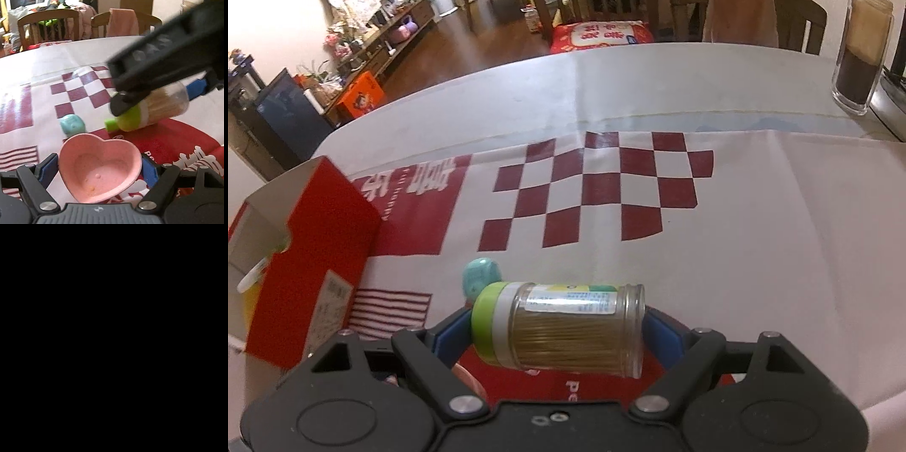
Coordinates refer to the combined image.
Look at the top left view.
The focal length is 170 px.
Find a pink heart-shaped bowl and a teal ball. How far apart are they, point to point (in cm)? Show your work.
Pink heart-shaped bowl: pixel (100, 168), depth ≈ 14.9 cm
Teal ball: pixel (71, 124), depth ≈ 21.9 cm
Offset across the image ≈ 5.2 cm
Depth offset = 21.9 - 14.9 = 7.0 cm
Distance = √(offset across the image² + depth offset²) = √(5.2² + 7.0²) = 8.7 cm
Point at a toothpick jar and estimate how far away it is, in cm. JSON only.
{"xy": [154, 109], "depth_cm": 15.4}
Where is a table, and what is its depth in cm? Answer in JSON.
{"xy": [54, 60], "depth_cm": 41.0}
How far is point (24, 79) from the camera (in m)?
0.345
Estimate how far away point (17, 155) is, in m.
0.204
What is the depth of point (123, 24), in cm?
86.2
